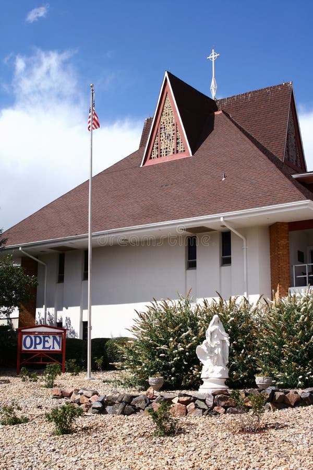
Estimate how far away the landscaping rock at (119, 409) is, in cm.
1078.9
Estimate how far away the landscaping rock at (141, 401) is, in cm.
1078.1
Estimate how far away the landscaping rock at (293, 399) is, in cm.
1060.2
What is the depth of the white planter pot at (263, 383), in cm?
1138.3
